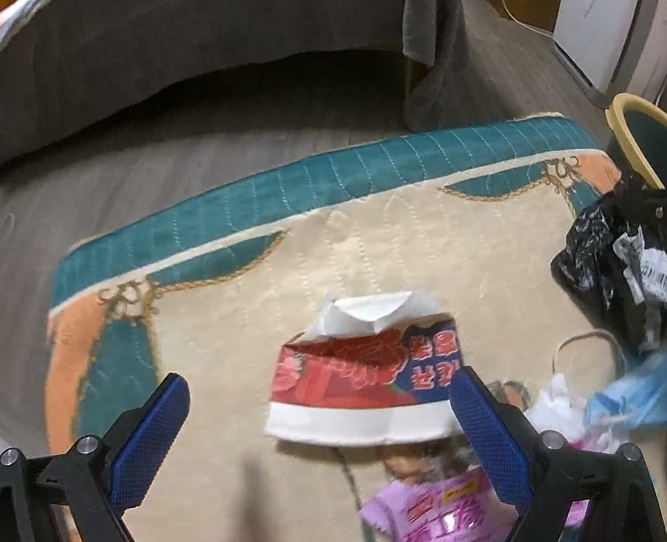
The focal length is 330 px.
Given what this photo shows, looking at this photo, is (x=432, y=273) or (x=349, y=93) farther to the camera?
(x=349, y=93)

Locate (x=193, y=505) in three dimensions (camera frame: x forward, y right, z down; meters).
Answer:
(0.131, -0.075, 0.127)

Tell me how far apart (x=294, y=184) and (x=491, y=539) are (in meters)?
0.229

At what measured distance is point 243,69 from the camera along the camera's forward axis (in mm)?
742

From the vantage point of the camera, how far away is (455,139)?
0.700 ft

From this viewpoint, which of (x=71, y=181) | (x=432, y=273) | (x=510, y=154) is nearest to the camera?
(x=432, y=273)

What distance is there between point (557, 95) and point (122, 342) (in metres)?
1.020

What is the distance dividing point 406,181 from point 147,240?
17.9cm

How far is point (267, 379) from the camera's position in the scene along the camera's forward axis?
16.3 centimetres

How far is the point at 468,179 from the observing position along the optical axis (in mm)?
201

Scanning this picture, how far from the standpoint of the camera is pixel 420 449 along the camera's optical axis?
14.2 centimetres

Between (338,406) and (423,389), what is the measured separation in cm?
4.0

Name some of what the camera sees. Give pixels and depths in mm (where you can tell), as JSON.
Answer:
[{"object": "patterned rug", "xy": [225, 272], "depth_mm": 188}, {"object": "pink wrapper", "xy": [443, 521], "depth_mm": 107}, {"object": "blue mask", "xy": [638, 393]}]

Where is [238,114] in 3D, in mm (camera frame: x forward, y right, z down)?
(639, -205, -346)

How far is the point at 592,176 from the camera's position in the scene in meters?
0.196

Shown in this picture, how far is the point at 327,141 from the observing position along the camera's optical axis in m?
0.568

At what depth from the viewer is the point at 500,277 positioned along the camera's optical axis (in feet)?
0.576

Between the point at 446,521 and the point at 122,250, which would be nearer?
the point at 446,521
